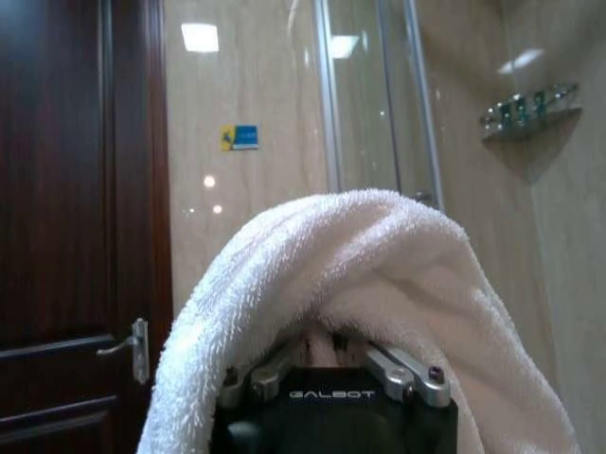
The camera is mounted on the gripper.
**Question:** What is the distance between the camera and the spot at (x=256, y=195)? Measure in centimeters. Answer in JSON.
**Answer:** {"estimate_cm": 97.6}

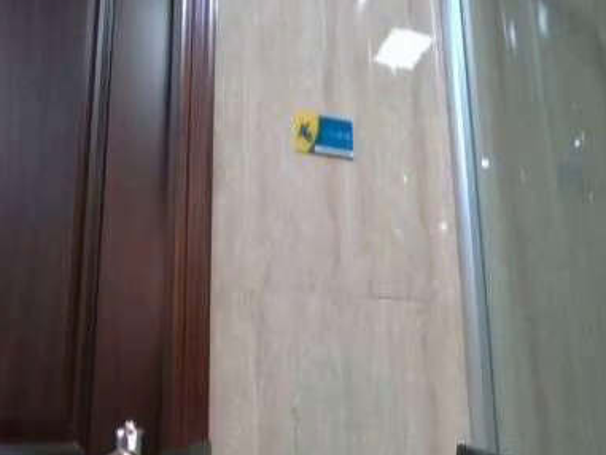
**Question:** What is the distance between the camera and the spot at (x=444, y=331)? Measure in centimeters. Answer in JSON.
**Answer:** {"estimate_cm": 96.4}

